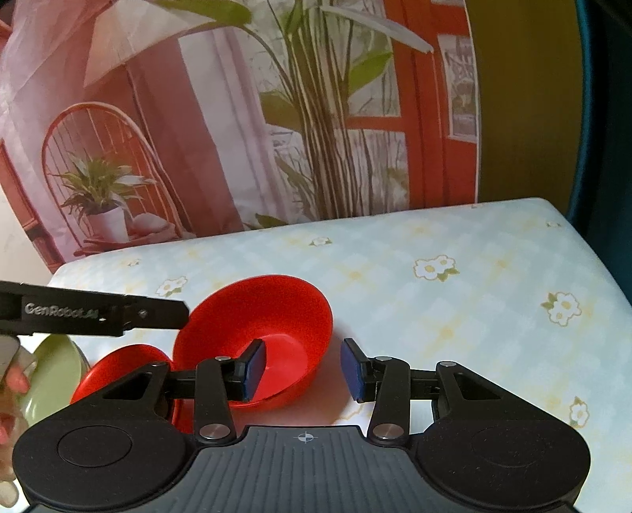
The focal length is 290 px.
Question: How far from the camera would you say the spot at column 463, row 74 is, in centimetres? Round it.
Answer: 27

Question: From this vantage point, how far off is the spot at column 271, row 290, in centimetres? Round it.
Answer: 24

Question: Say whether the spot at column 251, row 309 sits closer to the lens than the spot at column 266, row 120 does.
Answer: yes

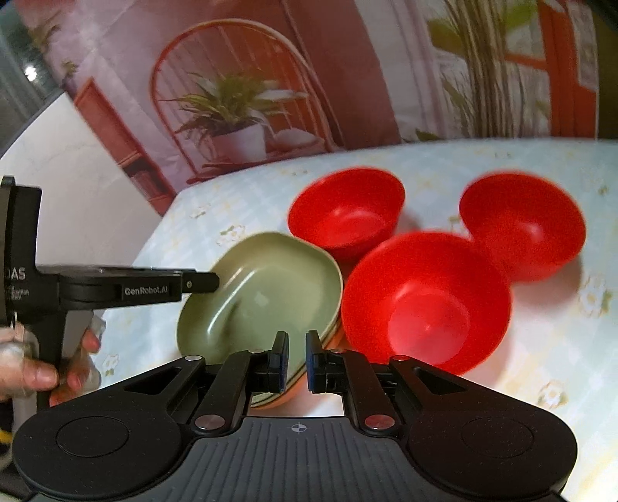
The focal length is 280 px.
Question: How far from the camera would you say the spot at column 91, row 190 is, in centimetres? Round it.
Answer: 86

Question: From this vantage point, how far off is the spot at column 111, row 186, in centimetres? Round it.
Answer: 91

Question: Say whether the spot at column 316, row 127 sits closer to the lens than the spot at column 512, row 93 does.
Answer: no

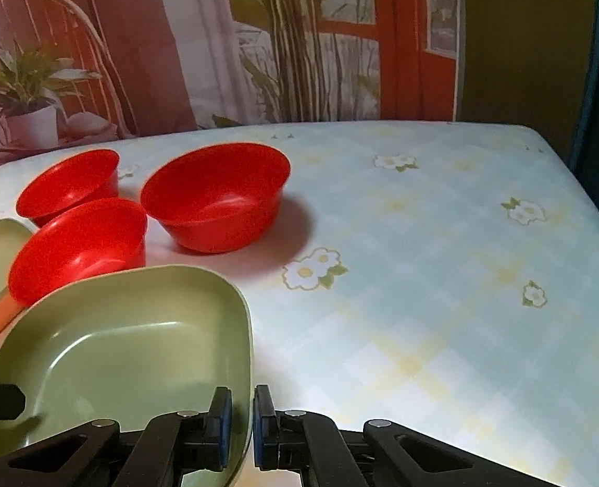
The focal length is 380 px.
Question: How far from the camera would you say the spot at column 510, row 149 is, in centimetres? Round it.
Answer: 41

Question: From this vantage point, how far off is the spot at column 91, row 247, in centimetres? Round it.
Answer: 30

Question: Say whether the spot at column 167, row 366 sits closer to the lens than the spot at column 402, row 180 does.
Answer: yes

